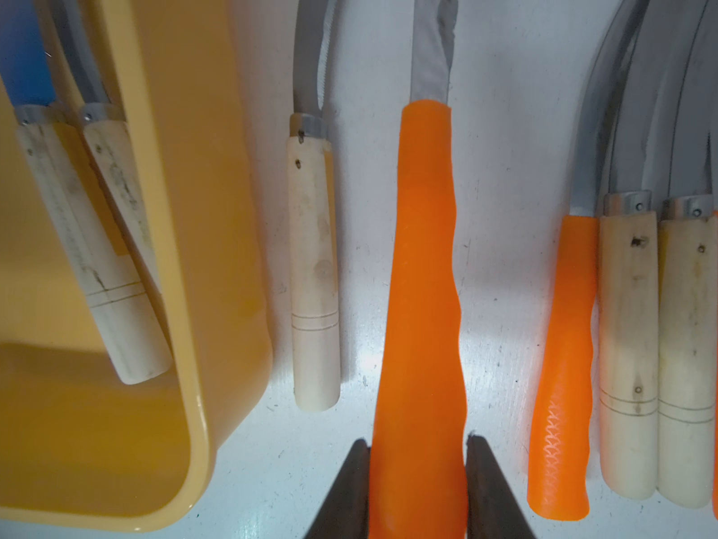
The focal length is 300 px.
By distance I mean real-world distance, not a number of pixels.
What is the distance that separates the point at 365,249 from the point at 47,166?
0.155 metres

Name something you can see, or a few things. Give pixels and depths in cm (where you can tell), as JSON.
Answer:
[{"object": "orange-handled sickle", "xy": [422, 279]}, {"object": "wood-handled sickle", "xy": [314, 279], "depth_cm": 14.4}]

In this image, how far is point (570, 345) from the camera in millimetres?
129

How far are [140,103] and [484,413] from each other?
18.2cm

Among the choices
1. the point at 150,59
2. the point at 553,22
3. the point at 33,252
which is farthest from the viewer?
the point at 33,252

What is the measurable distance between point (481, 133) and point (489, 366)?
0.105 meters

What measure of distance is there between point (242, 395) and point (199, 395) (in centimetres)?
2.9

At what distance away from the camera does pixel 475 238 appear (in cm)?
13.8

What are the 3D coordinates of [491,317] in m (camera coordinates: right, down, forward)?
(0.066, 0.022, 0.143)

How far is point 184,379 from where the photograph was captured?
0.355ft

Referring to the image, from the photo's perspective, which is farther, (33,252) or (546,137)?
(33,252)

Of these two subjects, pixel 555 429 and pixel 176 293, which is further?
pixel 555 429

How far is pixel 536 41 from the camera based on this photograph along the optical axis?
0.388 ft

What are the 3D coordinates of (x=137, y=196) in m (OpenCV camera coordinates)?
(-0.106, -0.033, 0.158)

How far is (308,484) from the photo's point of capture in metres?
0.186

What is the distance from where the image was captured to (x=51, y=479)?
0.158 meters

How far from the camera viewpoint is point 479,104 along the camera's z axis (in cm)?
12.8

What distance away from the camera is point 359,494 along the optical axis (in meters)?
0.069
